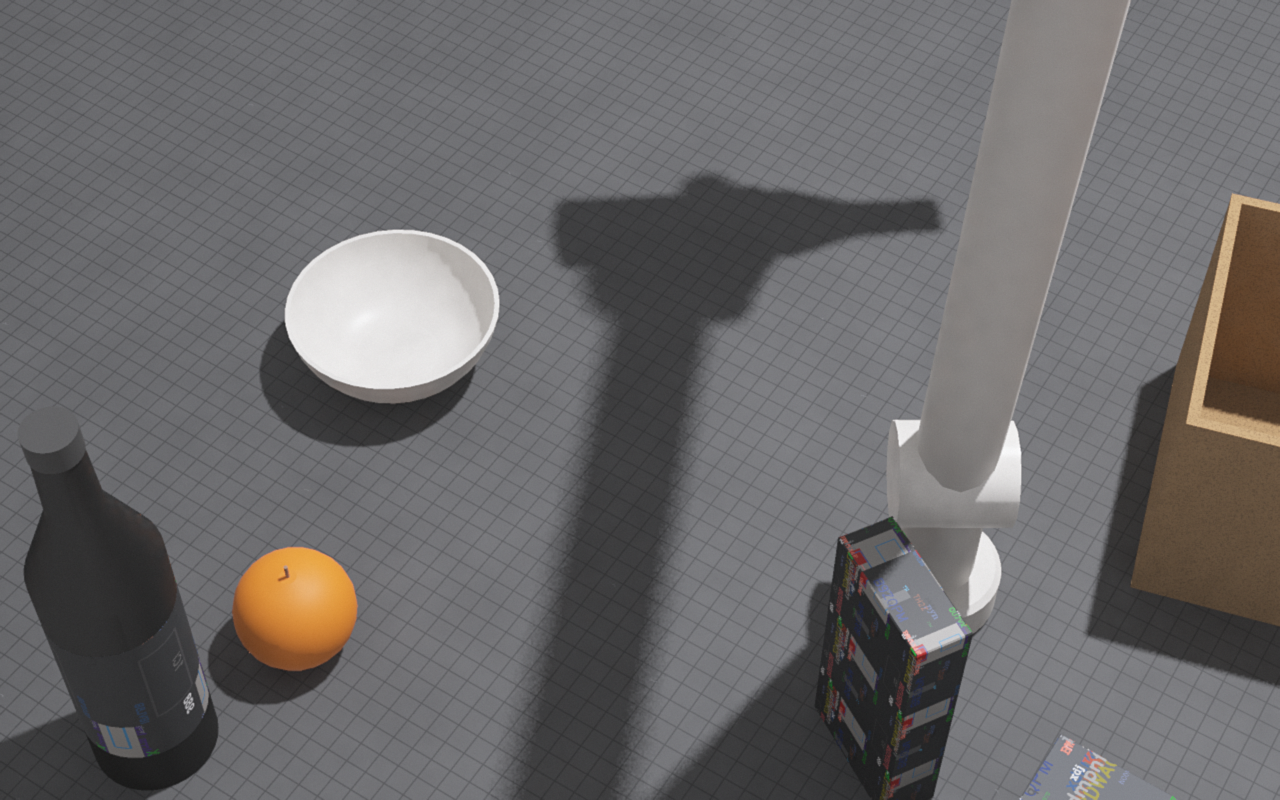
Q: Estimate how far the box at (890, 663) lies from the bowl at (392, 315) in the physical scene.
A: Straight line: 0.51 m.
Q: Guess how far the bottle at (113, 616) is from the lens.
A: The camera is 1.08 m from the bottle at (113, 616).
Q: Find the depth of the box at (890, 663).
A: Roughly 1.11 m from the viewpoint.
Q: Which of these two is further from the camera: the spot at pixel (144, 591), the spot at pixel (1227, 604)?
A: the spot at pixel (1227, 604)
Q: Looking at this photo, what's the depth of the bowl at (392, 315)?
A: The camera is 1.46 m from the bowl at (392, 315).
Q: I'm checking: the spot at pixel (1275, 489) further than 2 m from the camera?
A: Nope.
